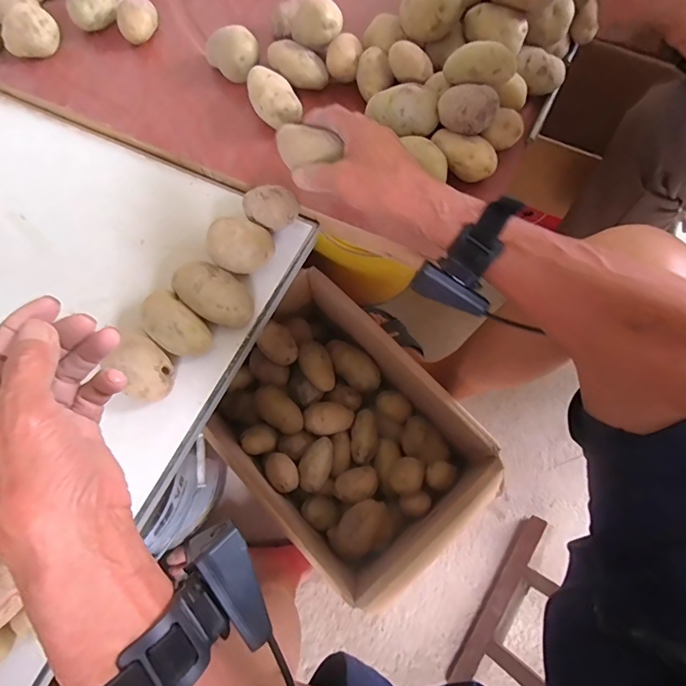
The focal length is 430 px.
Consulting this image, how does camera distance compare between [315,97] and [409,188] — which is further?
[315,97]

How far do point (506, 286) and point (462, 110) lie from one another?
8.87 inches

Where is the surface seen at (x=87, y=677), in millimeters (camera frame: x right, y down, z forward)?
(-119, 155, 199)

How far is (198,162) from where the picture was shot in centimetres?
53.6

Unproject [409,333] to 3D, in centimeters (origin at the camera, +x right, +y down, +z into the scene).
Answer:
(12.9, -1.9, 82.4)

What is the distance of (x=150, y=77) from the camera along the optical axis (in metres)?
0.578

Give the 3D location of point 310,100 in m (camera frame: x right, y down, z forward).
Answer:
(-0.042, -0.315, 0.553)

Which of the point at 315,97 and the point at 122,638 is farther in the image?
the point at 315,97

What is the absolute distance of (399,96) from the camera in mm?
485

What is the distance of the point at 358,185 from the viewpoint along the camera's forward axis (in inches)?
14.25

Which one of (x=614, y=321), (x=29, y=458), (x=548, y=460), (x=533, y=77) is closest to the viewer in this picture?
(x=29, y=458)

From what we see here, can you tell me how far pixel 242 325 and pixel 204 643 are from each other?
0.288m

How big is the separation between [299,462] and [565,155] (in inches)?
26.53

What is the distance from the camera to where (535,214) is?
863 mm

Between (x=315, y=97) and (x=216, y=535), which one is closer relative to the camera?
(x=216, y=535)

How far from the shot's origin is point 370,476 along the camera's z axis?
0.652 meters

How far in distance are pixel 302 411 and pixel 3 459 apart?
1.655 feet

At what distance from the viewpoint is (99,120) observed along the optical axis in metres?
0.556

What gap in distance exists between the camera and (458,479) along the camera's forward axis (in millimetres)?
655

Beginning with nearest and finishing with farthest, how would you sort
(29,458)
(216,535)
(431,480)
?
(29,458), (216,535), (431,480)

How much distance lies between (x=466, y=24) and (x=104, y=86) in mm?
477

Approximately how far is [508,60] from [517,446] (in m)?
0.623

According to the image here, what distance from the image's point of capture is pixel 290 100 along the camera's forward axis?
20.17 inches
